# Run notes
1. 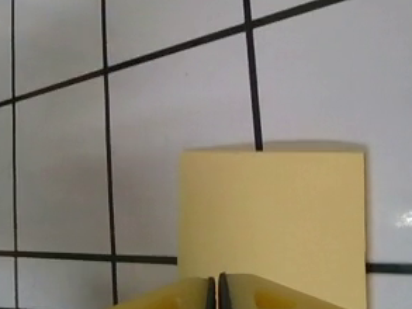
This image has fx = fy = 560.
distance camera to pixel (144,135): 0.281 m
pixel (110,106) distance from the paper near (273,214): 0.118 m
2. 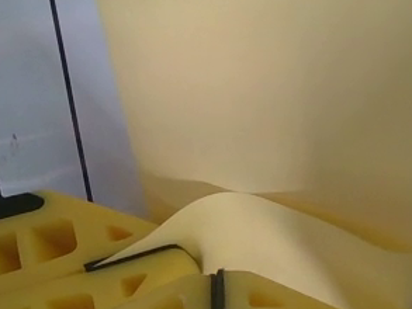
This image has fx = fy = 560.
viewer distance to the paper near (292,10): 0.094 m
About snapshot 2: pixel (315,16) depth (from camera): 0.090 m
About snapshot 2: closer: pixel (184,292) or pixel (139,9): pixel (184,292)
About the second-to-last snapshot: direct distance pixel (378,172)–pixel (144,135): 0.125 m
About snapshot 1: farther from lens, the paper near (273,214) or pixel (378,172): the paper near (273,214)
